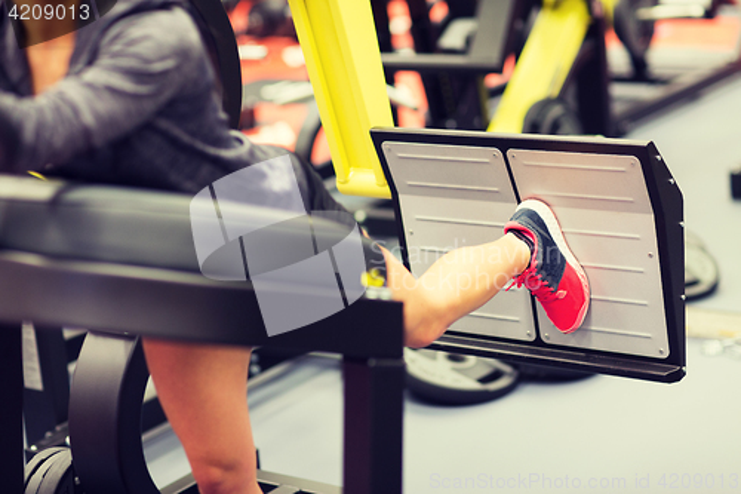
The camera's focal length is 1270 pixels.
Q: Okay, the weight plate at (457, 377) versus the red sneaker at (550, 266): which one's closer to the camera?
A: red sneaker
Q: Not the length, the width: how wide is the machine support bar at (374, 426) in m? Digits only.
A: 0.09
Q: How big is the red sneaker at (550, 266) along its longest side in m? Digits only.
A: 0.27
